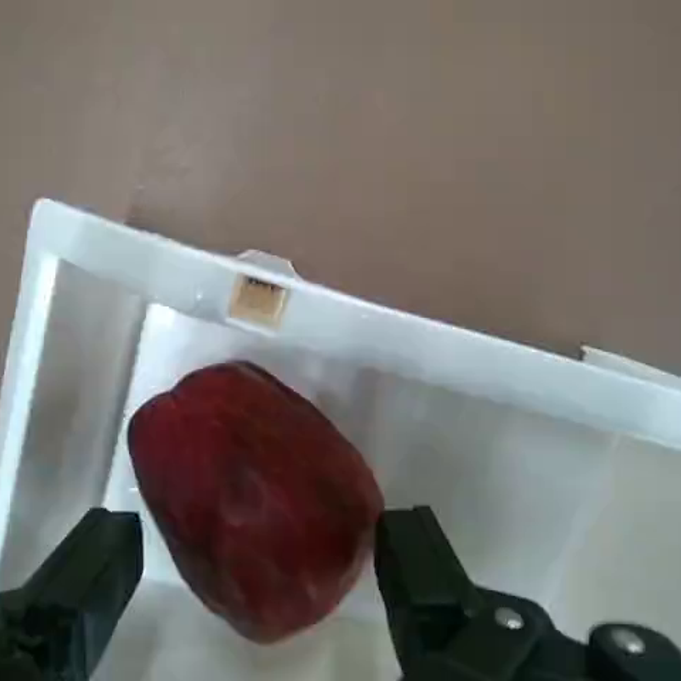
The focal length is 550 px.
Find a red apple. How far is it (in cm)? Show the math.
Position in the image: (254, 490)
Opposite edges: (180, 379), (334, 609)
Size in the image = √((334 − 180)² + (609 − 379)²) = 277 px
True size ≈ 7.8 cm
Depth = focal length × true size ÷ size in the image = 550 × 7.8 ÷ 277 = 15.5 cm
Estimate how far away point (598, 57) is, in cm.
19.6
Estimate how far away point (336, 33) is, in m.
0.191
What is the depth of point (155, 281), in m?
0.103
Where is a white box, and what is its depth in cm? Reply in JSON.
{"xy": [407, 339], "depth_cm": 9.9}
